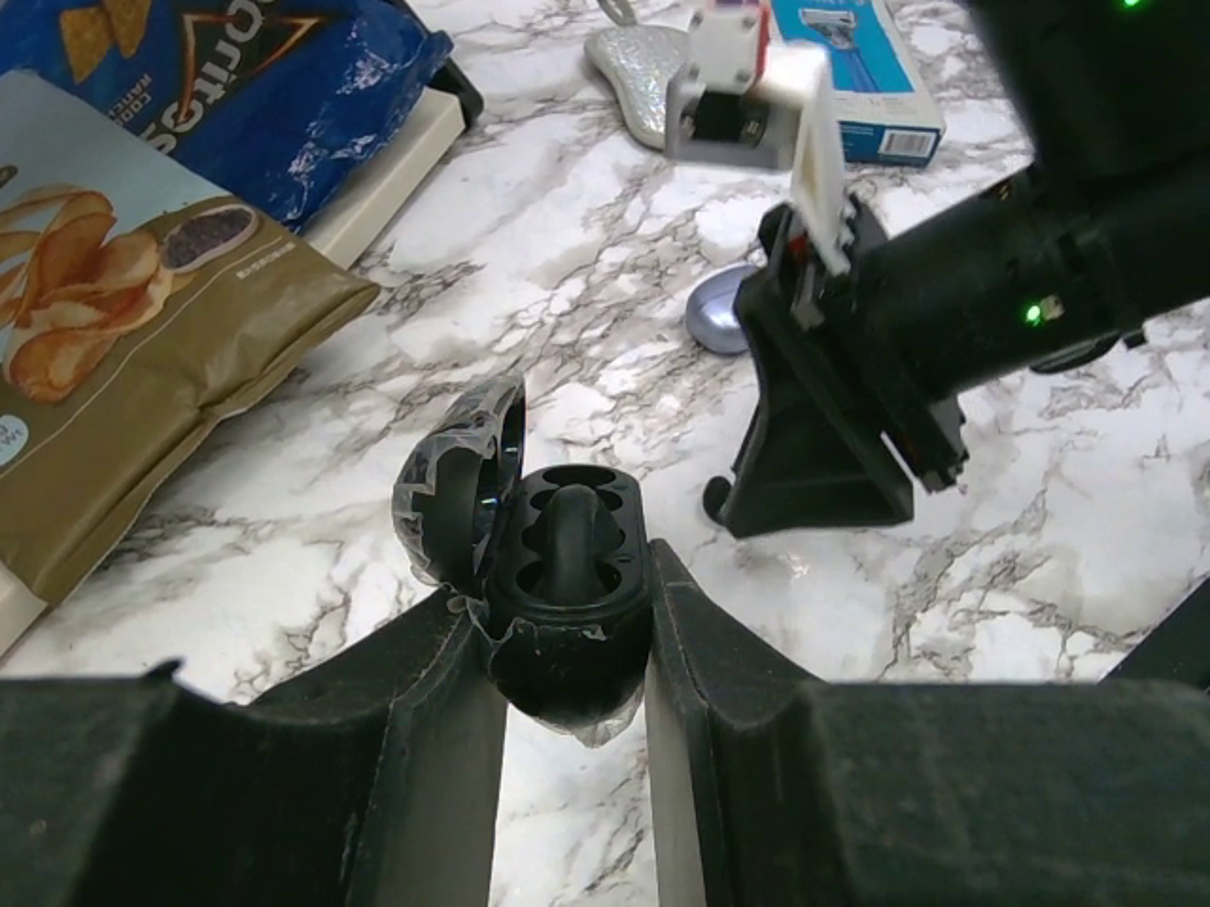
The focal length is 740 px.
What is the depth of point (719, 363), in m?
0.42
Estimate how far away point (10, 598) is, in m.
0.29
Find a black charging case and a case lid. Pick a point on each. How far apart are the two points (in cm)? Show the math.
Black charging case: pixel (568, 666), depth ≈ 10.1 cm
Case lid: pixel (460, 484), depth ≈ 9.6 cm
Gap in the image plane ≈ 2.8 cm
Depth gap = 10.1 - 9.6 = 0.5 cm
Total distance = √(gap in the image plane² + depth gap²) = √(2.8² + 0.5²) = 2.8 cm
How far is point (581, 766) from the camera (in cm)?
30.3
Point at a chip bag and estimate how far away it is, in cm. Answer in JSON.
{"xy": [133, 320], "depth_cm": 33.1}
